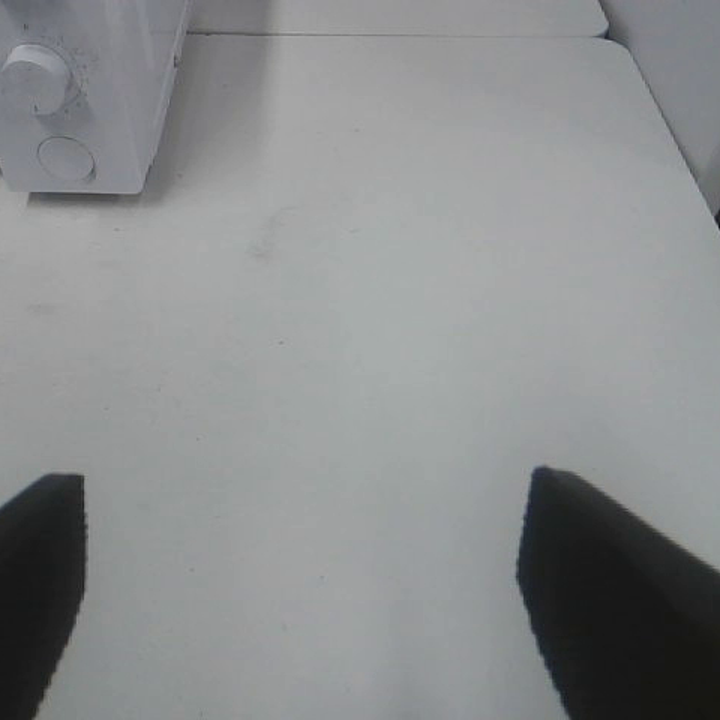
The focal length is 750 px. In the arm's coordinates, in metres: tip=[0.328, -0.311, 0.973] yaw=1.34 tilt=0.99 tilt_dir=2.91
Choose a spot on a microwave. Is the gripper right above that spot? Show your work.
Microwave: at (53, 89)
Spot straight below the gripper: below the picture
Error right in the picture: about -0.139 m
Error up in the picture: about 0.331 m
Picture right, in the arm's axes = (cos(yaw), sin(yaw)) = (cos(1.34), sin(1.34)) = (0.229, 0.973)
Picture up, in the arm's axes = (-sin(yaw), cos(yaw)) = (-0.973, 0.229)
Move = error right * picture right + error up * picture up = -0.139 * (0.229, 0.973) + 0.331 * (-0.973, 0.229) = (-0.354, -0.059) m
Target = tip + move = (0.328, -0.311) + (-0.354, -0.059) = (-0.026, -0.370) m
Length of the move = sqrt((-0.354)^2 + (-0.059)^2) = 0.359 m
Lined up (within 0.02 m)? 0.359 >= 0.02, so no
